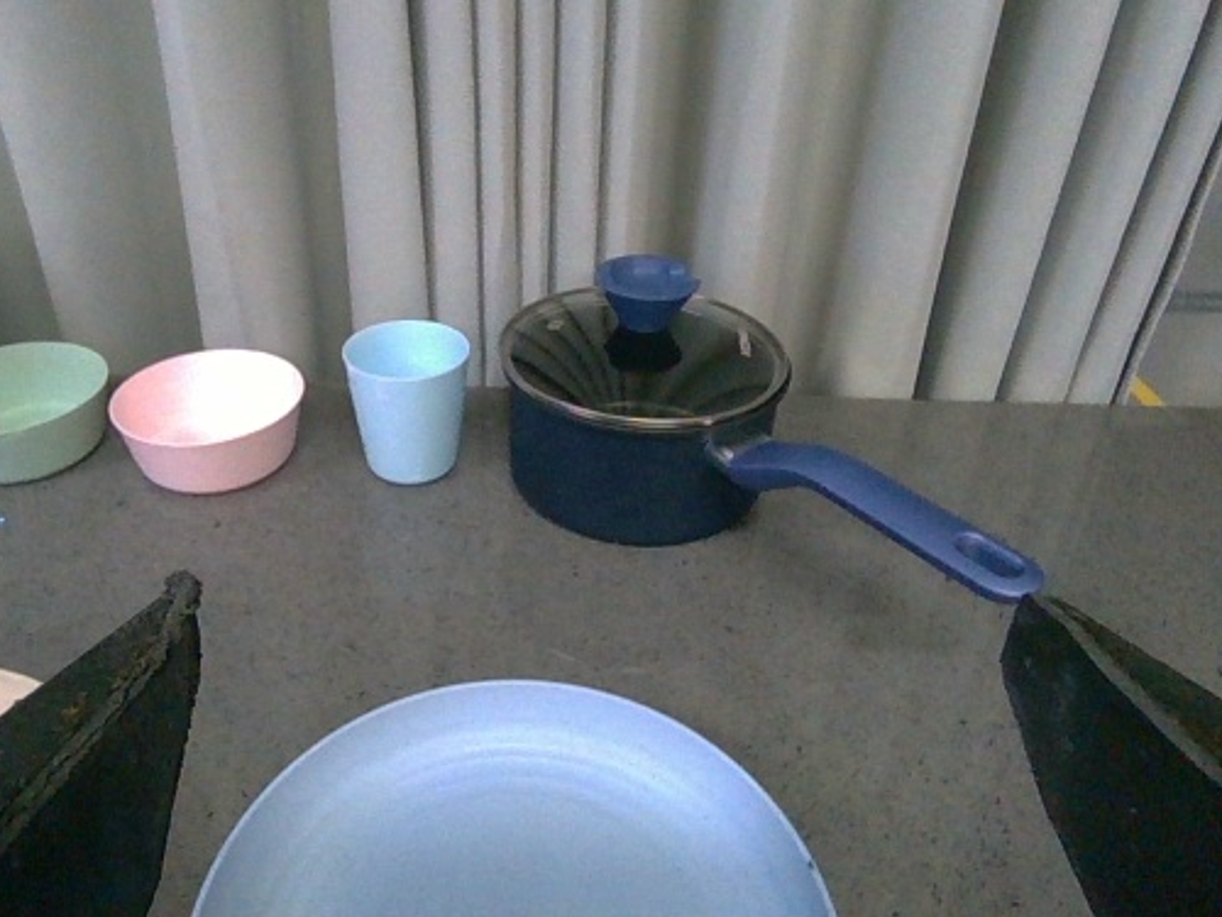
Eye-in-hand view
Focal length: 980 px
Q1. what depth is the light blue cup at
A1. Maybe 0.59 m.

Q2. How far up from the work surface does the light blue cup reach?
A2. It stands 0.08 m high.

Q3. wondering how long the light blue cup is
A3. Around 0.10 m long.

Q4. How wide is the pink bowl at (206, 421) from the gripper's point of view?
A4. 0.11 m

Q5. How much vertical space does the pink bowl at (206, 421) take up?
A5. I'd say 0.05 m.

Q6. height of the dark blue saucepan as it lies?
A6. It's 0.13 m tall.

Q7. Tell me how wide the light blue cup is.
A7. It measures about 0.07 m.

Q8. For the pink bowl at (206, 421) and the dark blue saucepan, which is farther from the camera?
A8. Farther: the pink bowl

